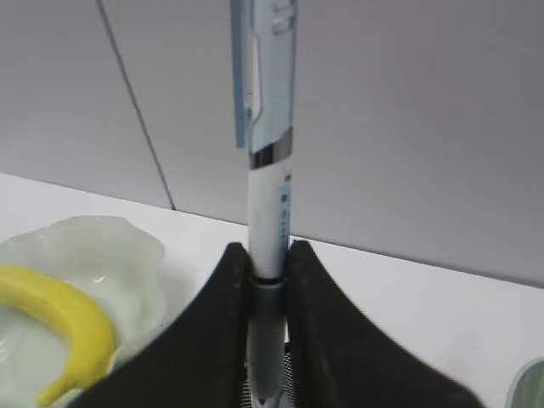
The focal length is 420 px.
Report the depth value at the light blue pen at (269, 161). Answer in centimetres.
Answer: Approximately 9.5 centimetres.
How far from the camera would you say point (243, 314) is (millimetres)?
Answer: Approximately 94 millimetres.
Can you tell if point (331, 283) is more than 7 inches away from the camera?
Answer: No.
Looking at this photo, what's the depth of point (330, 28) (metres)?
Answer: Approximately 0.264 metres.
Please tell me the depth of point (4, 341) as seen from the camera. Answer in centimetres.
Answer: Approximately 37.8 centimetres.
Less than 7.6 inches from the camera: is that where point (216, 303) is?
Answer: Yes.
